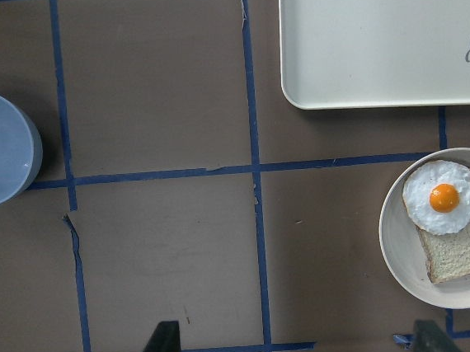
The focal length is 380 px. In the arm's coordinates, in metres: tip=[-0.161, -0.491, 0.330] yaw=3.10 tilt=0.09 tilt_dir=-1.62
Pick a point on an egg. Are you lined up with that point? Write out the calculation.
Egg: pixel (439, 191)
Spot straight below the gripper: (275, 232)
Offset right in the picture ~ 0.195 m
Offset up in the picture ~ 0.049 m
Picture right, in the arm's axes = (cos(yaw), sin(yaw)) = (cos(3.10), sin(3.10)) = (-0.999, 0.042)
Picture up, in the arm's axes = (-sin(yaw), cos(yaw)) = (-0.042, -0.999)
Move = offset right * picture right + offset up * picture up = 0.195 * (-0.999, 0.042) + 0.049 * (-0.042, -0.999) = (-0.197, -0.041) m
New position = tip + move = (-0.161, -0.491) + (-0.197, -0.041) = (-0.358, -0.532) m
Length of the move = sqrt((-0.197)**2 + (-0.041)**2) = 0.201 m
Lined up (within 0.02 m)? 0.201 >= 0.02, so no
